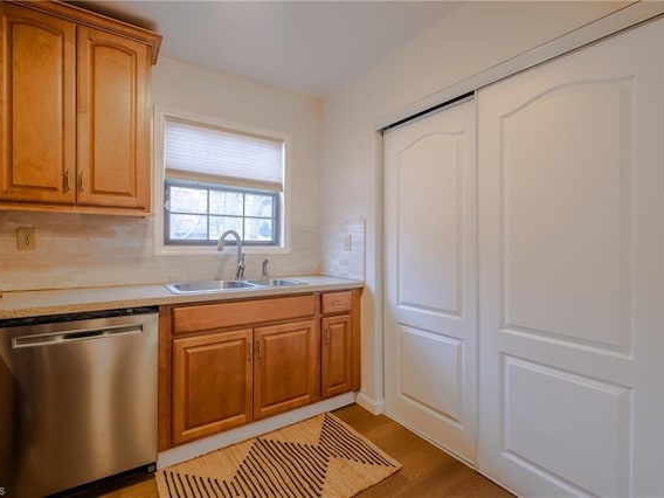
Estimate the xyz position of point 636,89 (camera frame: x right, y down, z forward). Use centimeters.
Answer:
(113, -59, 124)

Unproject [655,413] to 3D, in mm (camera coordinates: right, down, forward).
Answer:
(1159, 589, 1197)

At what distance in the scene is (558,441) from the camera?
1.46 m

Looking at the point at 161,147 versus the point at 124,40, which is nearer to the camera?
the point at 124,40

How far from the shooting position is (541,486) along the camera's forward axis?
151 cm

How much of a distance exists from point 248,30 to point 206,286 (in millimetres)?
1700

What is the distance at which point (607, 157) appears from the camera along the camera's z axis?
131 cm

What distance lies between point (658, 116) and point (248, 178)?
2385 millimetres

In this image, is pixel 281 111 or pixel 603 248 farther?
pixel 281 111

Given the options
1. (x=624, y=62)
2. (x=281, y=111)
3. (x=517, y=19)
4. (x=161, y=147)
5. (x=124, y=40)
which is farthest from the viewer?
(x=281, y=111)

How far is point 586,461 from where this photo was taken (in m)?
1.37

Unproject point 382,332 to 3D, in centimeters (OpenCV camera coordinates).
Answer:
(37, 61, 241)

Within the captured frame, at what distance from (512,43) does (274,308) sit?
6.24 ft

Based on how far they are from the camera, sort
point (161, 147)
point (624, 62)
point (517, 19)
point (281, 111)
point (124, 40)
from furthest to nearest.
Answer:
point (281, 111) → point (161, 147) → point (124, 40) → point (517, 19) → point (624, 62)

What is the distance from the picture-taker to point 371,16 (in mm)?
1910

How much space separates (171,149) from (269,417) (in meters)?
1.96

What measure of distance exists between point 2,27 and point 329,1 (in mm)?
1608

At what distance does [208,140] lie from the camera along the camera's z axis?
2520 millimetres

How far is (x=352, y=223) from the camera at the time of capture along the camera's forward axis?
2.60 m

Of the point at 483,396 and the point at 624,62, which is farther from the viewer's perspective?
the point at 483,396

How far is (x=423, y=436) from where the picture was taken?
208 centimetres

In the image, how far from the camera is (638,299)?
1.23m

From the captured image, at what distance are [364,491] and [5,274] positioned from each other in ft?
7.38
